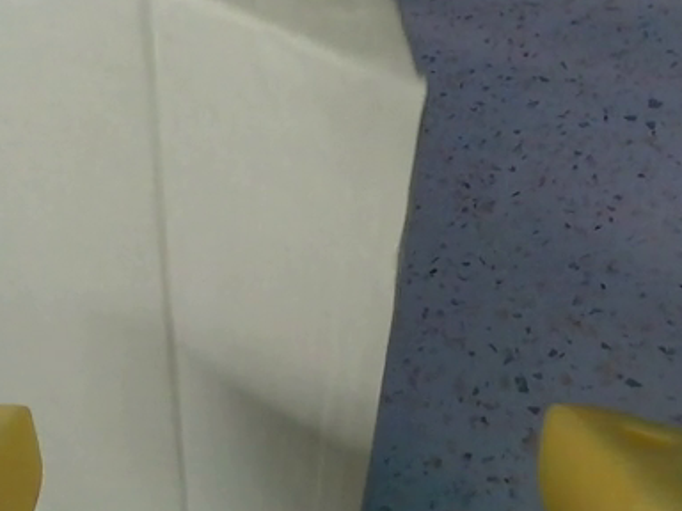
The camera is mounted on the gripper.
Question: Work out how far the paper box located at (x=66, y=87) is from the camera's viewpoint.
Answer: ~0.096 m

Question: is the paper box left of the jaws
Reply YES or NO.
Answer: YES

Question: From the end effector's own viewpoint, up or down to point at the paper box?
Answer: Up

